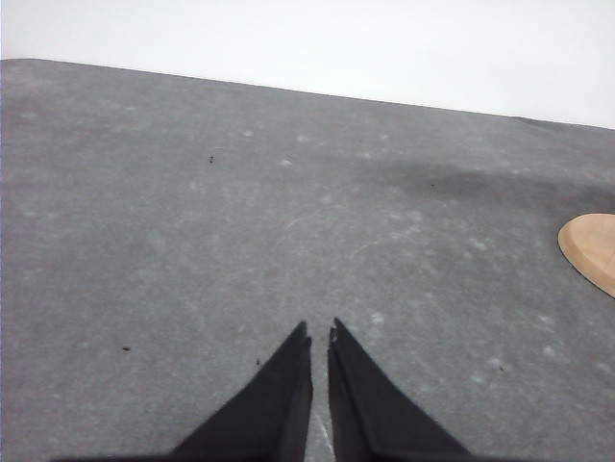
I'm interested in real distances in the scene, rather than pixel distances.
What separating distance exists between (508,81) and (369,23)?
0.245m

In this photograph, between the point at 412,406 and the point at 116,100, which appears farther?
the point at 116,100

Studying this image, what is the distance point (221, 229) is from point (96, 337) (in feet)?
0.426

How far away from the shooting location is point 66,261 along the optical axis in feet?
0.975

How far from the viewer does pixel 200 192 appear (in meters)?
0.396

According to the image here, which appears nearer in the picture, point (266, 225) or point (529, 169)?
point (266, 225)

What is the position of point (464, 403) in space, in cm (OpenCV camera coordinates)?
(8.1, 9.7, 24.5)

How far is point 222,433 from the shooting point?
2.93 inches

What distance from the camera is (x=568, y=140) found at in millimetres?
675

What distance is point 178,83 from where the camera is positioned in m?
0.649

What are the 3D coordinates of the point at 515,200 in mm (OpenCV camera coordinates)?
(210, -32, 472)

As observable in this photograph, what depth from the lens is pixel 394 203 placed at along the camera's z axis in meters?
0.431

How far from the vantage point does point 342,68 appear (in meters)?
0.682

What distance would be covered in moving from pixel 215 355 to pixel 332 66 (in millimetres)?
544

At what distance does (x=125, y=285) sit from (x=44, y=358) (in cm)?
6.5

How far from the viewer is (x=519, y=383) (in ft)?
0.864

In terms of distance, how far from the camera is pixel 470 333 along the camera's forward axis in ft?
0.960

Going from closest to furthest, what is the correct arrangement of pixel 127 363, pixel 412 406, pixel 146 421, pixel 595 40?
pixel 412 406, pixel 146 421, pixel 127 363, pixel 595 40

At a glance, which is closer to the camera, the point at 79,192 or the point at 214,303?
the point at 214,303

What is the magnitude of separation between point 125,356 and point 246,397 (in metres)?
0.184

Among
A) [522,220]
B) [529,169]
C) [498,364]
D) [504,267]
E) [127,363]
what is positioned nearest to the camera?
[127,363]

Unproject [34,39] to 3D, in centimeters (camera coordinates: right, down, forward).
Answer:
(-41.7, -27.8, 63.7)

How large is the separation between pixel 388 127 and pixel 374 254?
31.5cm
